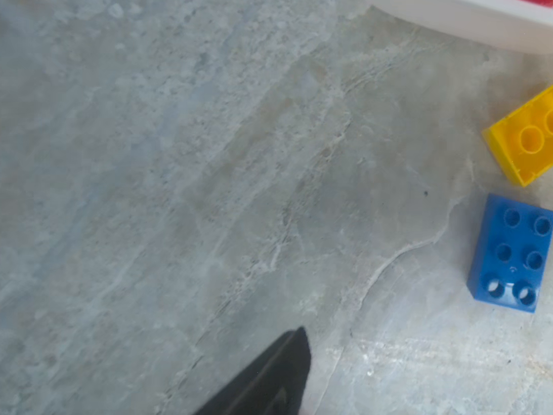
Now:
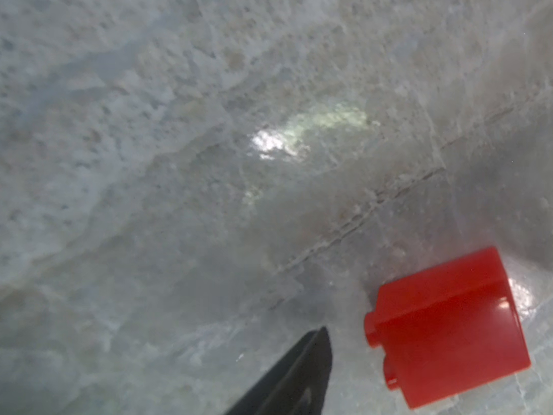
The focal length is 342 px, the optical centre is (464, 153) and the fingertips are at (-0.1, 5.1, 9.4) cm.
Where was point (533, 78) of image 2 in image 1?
[234, 278]
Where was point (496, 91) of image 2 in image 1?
[215, 296]
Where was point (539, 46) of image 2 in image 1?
[229, 261]
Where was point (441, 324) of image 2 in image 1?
out of view
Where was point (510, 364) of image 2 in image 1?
out of view
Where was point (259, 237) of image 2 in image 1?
out of view
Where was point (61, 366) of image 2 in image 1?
out of view
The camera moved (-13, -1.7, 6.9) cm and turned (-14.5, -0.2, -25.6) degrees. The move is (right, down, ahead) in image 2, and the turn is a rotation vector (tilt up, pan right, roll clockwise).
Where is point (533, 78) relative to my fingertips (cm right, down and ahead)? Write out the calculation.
In image 1: (234, 278)
Lens distortion: small
With the camera's turn undone = (234, 278) rotated by (14.5, 0.2, 25.6) degrees = (228, 83)
Shift in x = 228 - 533 = -305 px
Pixels from centre = 228 - 464 = -236 px
Depth = (focal length * move right - pixels from centre * move ahead) / shift = (342 * (-13) - (-236) * 6.9) / (-305) = (-4446 - (-1628.4)) / (-305) = -2817.6 / (-305) = 9.2 cm
Right of the camera = (x - centre x) * depth / focal length = (533 - 464) * 9.2 / 342 = 1.9 cm
Down from the camera = (y - centre y) * depth / focal length = (78 - 153) * 9.2 / 342 = -2.0 cm
From the fingertips = (right, down, depth) - fingertips = (1.9, -2.0, 9.2) - (-0.1, 5.1, 9.4) = (2.0, -7.1, -0.2) cm
Between the fingers? no
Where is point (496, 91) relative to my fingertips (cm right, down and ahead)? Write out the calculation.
In image 1: (215, 296)
Lens distortion: small
With the camera's turn undone = (215, 296) rotated by (14.5, 0.2, 25.6) degrees = (207, 91)
Shift in x = 207 - 496 = -289 px
Pixels from centre = 207 - 464 = -257 px
Depth = (focal length * move right - pixels from centre * move ahead) / shift = (342 * (-13) - (-257) * 6.9) / (-289) = (-4446 - (-1773.3)) / (-289) = -2672.7 / (-289) = 9.2 cm
Right of the camera = (x - centre x) * depth / focal length = (496 - 464) * 9.2 / 342 = 0.9 cm
Down from the camera = (y - centre y) * depth / focal length = (91 - 153) * 9.2 / 342 = -1.7 cm
From the fingertips = (right, down, depth) - fingertips = (0.9, -1.7, 9.2) - (-0.1, 5.1, 9.4) = (1.0, -6.8, -0.2) cm
Between the fingers? no
